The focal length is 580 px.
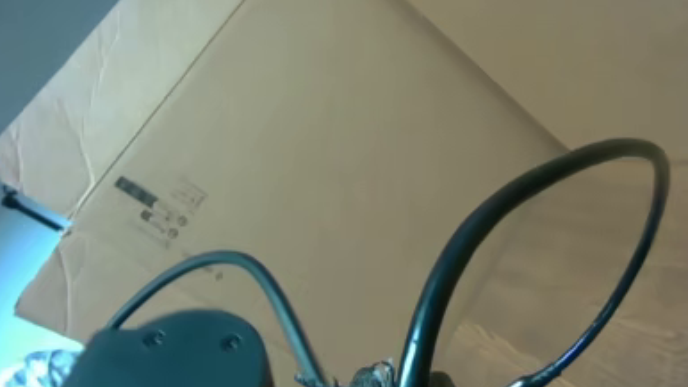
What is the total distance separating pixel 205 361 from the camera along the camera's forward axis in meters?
0.198

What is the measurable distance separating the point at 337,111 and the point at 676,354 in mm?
671

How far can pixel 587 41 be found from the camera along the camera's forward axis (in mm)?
735

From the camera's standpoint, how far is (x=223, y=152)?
102.0cm

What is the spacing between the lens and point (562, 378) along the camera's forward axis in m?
0.795

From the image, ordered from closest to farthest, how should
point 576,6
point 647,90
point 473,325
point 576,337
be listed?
point 576,6, point 647,90, point 576,337, point 473,325

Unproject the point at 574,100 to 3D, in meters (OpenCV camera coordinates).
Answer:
(0.380, -0.152, 0.908)

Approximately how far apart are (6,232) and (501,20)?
10.794ft

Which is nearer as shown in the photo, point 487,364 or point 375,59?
point 487,364

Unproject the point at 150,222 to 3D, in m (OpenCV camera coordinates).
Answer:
(-0.312, 0.046, 0.997)

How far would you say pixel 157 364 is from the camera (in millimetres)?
198

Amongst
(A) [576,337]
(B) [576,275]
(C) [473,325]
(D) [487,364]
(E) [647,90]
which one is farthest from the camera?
(C) [473,325]

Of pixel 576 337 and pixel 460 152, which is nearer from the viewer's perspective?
pixel 576 337

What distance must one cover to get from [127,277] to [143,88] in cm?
30.9

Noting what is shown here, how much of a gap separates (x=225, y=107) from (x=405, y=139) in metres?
0.329

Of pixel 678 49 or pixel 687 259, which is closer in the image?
pixel 678 49

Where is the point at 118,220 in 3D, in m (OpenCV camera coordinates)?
(-0.359, 0.043, 0.987)

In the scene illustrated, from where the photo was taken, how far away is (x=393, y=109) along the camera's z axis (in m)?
1.084

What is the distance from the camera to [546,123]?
3.490 ft

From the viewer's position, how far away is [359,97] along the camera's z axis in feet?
3.504

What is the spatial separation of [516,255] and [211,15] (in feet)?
2.288

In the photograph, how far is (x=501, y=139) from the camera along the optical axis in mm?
1138

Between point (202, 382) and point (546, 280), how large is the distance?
2.825 feet
